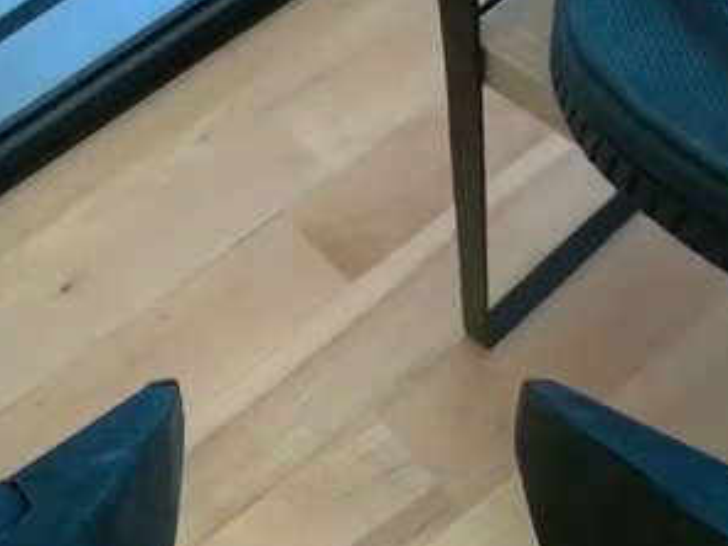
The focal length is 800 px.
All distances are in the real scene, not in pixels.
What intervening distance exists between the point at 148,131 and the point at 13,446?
15.3cm

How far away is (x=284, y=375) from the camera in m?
0.297

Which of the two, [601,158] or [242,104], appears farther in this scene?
[242,104]

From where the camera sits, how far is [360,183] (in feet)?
1.096

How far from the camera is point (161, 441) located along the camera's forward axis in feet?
0.306

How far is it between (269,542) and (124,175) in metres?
0.175

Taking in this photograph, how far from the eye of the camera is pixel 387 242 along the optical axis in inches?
12.57

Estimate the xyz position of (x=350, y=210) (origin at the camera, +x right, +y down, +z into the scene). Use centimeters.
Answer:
(-0.7, -2.6, 32.9)

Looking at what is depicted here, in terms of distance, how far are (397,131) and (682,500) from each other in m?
0.283

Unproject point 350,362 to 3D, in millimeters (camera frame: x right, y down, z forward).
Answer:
(-6, 33, 297)

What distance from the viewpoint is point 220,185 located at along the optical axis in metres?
0.341

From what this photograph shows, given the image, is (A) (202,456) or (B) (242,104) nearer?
(A) (202,456)

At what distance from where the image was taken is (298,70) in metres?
0.366

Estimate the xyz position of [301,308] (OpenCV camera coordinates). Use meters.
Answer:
(-0.025, 0.014, 0.309)

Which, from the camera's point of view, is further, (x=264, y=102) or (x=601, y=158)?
(x=264, y=102)

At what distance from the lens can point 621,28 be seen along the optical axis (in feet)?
0.450

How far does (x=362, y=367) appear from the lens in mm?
296

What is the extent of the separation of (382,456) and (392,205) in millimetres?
103

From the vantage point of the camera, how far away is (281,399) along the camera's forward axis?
29.3 cm

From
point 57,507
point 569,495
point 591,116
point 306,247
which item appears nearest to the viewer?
point 57,507

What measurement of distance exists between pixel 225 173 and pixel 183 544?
0.157 m

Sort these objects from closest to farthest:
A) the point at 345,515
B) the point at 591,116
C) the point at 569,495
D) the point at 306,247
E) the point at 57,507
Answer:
the point at 57,507 → the point at 569,495 → the point at 591,116 → the point at 345,515 → the point at 306,247

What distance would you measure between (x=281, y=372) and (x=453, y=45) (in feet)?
0.525
